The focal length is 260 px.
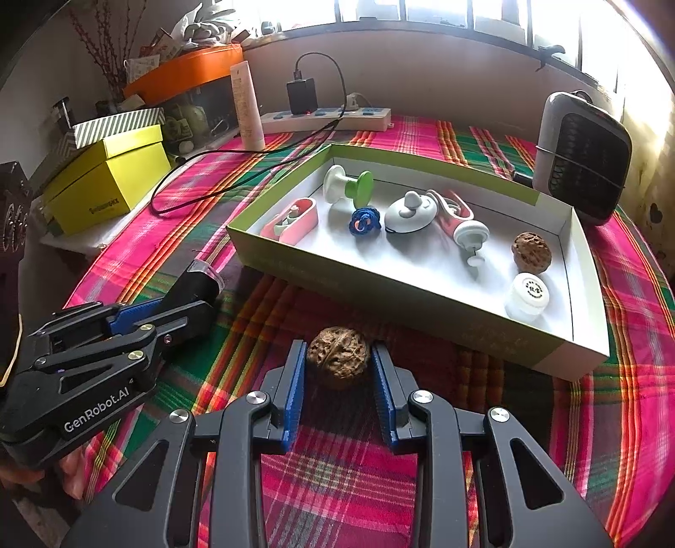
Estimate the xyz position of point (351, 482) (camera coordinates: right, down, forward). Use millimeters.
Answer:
(7, 90, 91)

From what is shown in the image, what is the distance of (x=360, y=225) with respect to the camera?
178 millimetres

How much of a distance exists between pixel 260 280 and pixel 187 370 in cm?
7.9

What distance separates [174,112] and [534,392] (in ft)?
2.217

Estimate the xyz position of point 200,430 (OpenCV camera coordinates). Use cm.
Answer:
(-4.3, 4.6, 6.4)

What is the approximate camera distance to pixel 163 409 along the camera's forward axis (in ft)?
0.382

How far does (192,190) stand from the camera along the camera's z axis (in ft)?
0.945

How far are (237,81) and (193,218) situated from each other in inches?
8.43

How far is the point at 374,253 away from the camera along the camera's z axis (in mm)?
177

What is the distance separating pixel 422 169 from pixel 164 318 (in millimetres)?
228

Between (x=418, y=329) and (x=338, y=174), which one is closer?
(x=418, y=329)

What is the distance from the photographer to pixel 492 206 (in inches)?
7.72

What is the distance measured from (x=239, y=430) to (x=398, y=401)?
0.163ft

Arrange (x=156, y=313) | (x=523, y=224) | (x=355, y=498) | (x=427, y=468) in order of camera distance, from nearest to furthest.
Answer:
1. (x=427, y=468)
2. (x=355, y=498)
3. (x=156, y=313)
4. (x=523, y=224)

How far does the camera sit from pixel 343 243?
186mm

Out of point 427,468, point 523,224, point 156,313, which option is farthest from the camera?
point 523,224

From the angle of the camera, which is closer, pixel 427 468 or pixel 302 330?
pixel 427 468

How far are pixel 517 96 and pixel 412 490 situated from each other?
0.637 metres

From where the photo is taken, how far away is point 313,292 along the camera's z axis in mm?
159

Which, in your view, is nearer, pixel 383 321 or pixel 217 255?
pixel 383 321

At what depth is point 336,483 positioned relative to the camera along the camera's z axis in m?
0.091

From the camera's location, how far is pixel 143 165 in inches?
12.18

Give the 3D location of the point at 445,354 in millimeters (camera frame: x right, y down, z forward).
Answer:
(59, 38, 126)
